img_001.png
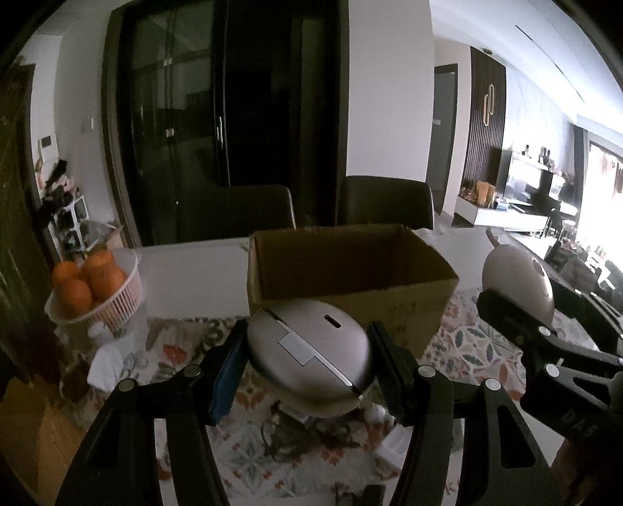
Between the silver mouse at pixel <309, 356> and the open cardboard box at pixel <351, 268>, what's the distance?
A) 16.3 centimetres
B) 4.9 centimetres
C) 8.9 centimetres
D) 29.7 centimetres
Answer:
D) 29.7 centimetres
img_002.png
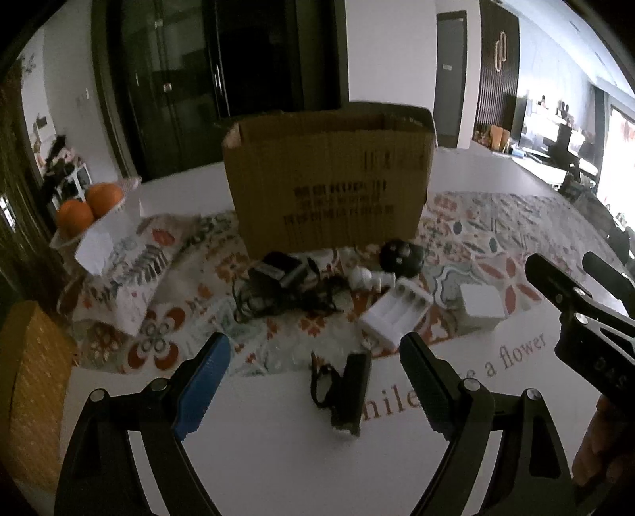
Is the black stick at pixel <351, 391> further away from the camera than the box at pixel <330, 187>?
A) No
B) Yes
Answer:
A) No
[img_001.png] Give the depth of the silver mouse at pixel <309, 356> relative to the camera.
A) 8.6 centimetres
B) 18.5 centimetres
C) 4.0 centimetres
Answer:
A) 8.6 centimetres
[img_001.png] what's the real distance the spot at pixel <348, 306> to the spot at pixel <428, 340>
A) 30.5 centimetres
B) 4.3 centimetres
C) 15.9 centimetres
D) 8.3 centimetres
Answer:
C) 15.9 centimetres
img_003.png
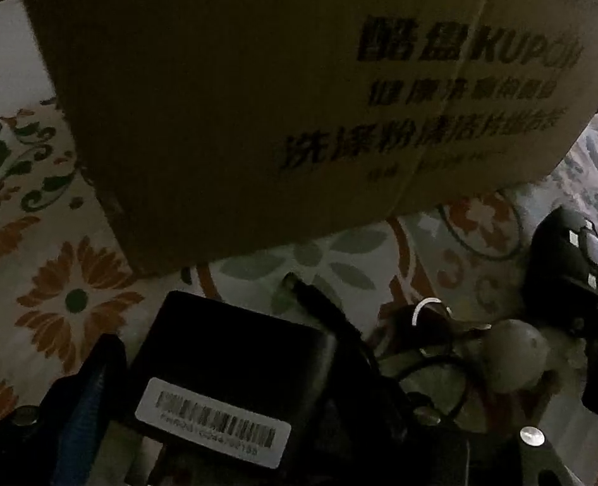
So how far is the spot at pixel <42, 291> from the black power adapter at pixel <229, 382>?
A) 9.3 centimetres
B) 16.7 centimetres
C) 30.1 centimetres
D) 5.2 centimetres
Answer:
A) 9.3 centimetres
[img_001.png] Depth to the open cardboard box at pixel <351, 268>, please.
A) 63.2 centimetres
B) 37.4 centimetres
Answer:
B) 37.4 centimetres
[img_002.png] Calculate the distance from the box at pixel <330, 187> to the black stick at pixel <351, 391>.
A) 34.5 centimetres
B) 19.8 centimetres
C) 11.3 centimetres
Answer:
B) 19.8 centimetres
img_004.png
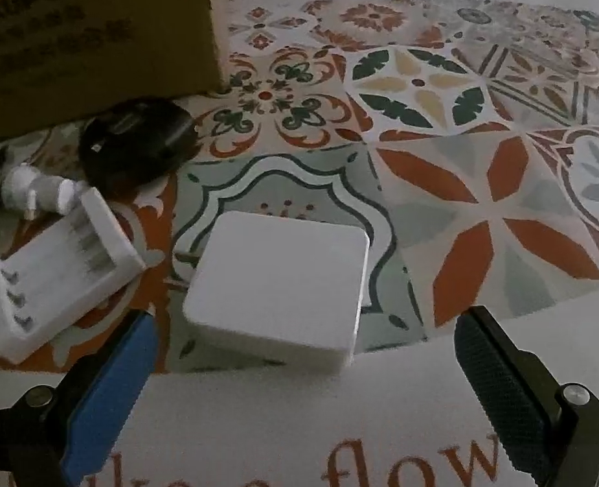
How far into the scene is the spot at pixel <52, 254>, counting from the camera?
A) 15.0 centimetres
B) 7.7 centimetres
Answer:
A) 15.0 centimetres
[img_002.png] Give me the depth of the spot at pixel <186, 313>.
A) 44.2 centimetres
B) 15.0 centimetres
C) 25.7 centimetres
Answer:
C) 25.7 centimetres
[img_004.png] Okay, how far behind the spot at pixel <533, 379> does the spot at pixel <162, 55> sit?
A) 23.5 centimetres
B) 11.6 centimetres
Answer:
B) 11.6 centimetres
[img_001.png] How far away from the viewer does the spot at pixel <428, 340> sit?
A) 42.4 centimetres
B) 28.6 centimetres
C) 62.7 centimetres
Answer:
B) 28.6 centimetres
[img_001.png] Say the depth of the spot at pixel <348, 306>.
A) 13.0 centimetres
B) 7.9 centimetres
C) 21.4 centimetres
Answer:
C) 21.4 centimetres
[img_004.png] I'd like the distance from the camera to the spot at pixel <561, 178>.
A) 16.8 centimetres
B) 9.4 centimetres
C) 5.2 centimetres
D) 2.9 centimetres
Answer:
A) 16.8 centimetres
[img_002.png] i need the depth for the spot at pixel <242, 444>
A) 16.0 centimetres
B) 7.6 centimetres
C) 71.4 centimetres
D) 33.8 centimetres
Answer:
A) 16.0 centimetres
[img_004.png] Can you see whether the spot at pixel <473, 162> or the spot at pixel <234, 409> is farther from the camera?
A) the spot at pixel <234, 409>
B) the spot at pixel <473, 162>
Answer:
B) the spot at pixel <473, 162>
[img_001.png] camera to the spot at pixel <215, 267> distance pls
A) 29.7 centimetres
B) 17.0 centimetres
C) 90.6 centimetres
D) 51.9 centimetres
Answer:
D) 51.9 centimetres
